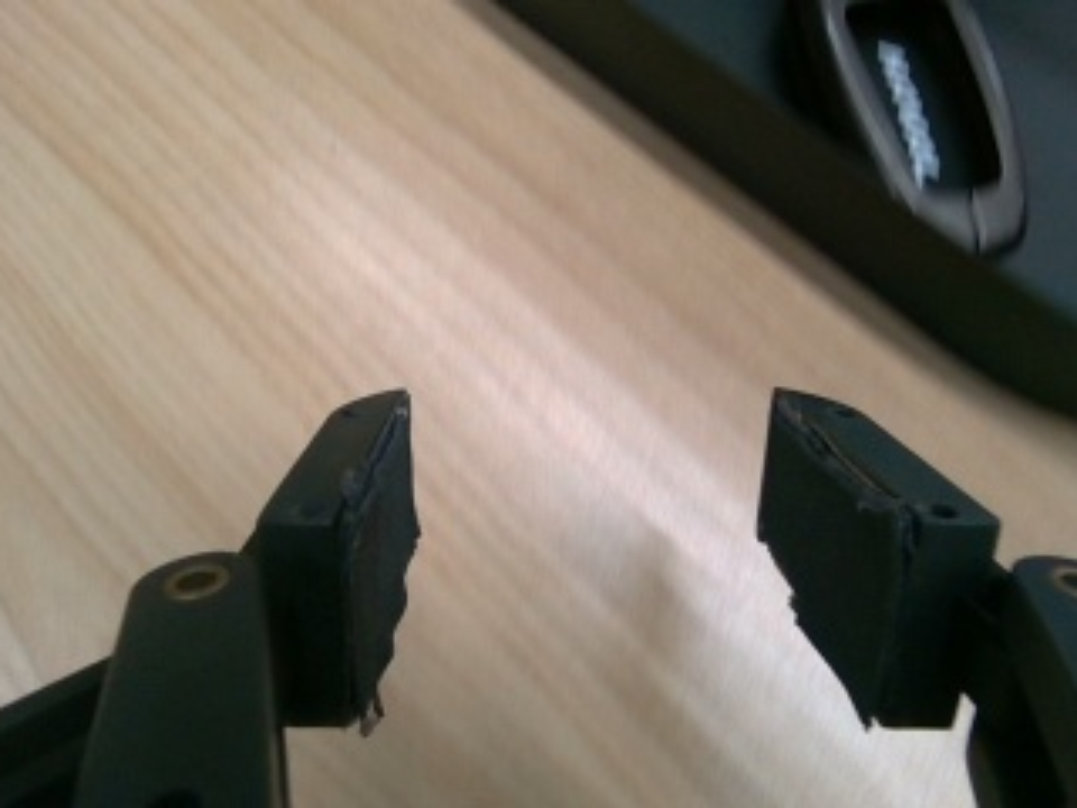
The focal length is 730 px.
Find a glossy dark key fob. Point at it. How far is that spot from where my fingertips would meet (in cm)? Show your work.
Where the fingertips would meet: at (585, 446), depth: about 11.2 cm
Glossy dark key fob: at (907, 92), depth: about 16.7 cm
Forward = object depth - fingertip depth = 16.7 - 11.2 = 5.5 cm
Right of the fingertips: about 7.9 cm
Down from the fingertips: about -7.8 cm
Distance = sqrt(forward^2 + right^2 + down^2) = sqrt(5.5^2 + 7.9^2 + (-7.8)^2) = 12.4 cm
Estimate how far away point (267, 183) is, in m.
0.177
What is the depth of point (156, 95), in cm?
18.6
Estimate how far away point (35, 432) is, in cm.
15.6
